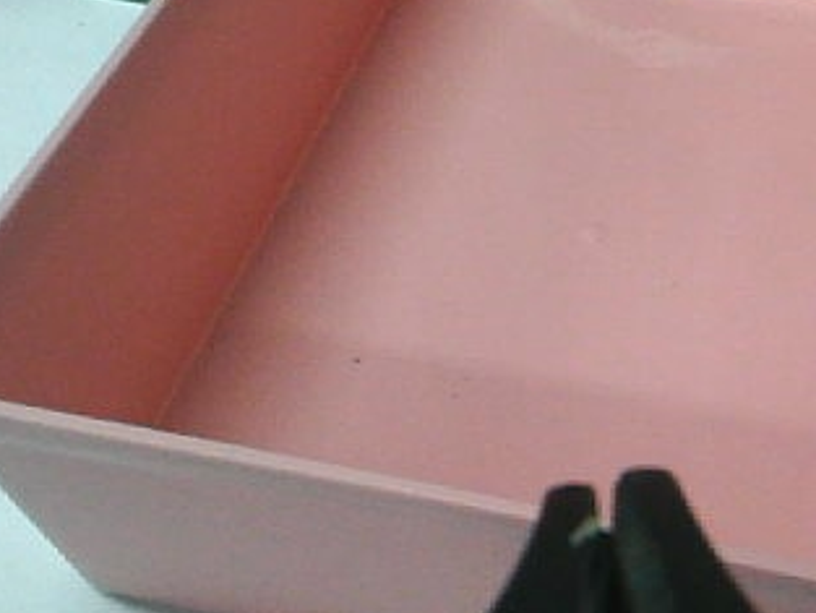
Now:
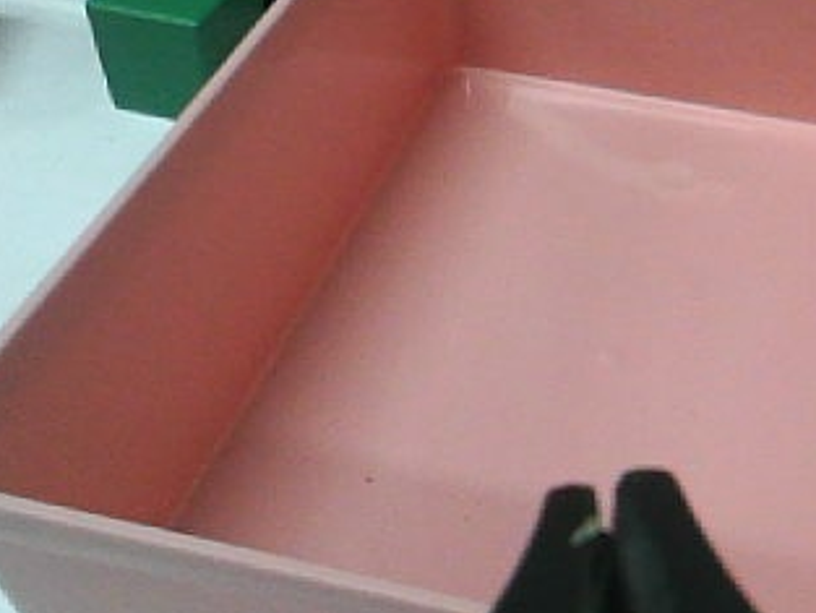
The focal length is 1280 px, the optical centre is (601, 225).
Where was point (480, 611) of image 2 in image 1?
[464, 494]
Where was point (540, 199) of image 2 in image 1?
[520, 77]
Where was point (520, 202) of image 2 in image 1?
[499, 80]
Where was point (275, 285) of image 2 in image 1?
[254, 172]
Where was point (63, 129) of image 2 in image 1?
[33, 16]
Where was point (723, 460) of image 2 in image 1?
[707, 333]
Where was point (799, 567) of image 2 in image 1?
[781, 435]
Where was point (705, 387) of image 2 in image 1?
[688, 262]
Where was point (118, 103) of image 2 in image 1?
out of view
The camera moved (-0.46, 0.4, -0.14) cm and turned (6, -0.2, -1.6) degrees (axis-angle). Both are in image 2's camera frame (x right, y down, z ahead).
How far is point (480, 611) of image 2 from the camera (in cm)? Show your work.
Same point in image 1: (464, 494)
Lens distortion: small
With the camera's turn undone = (464, 494) rotated by (-6, 0.2, 1.6) degrees = (455, 633)
Shift in x = 455 - 480 = -25 px
Pixels from centre = 455 - 601 = -146 px
Depth = (focal length * move right - pixels from centre * move ahead) / shift = (1280 * (-0.46) - (-146) * (-0.14)) / (-25) = (-588.8 - 20.44) / (-25) = -609.24 / (-25) = 24.4 cm
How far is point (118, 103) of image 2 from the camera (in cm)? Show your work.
Same point in image 1: out of view, so can't triangulate
Depth by eye ≈ 52.4 cm
